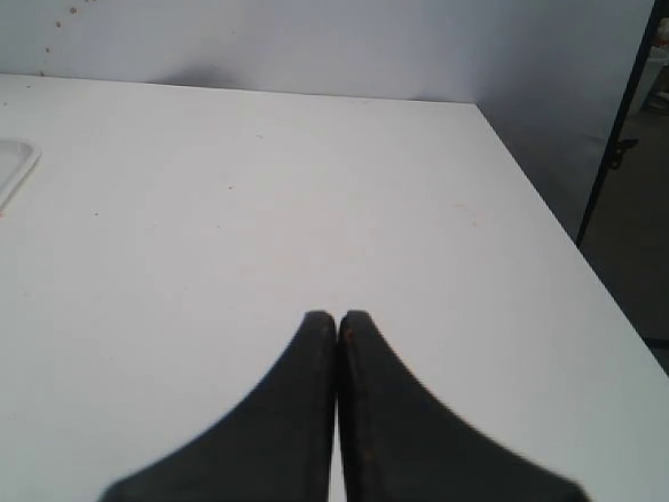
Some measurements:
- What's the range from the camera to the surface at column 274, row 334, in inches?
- 14.2 inches
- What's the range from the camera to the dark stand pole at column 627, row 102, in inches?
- 26.9 inches
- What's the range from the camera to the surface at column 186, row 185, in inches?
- 19.4 inches
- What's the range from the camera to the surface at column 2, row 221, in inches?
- 16.7 inches
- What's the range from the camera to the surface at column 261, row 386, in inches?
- 3.4 inches
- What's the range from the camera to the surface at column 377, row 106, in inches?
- 27.1 inches
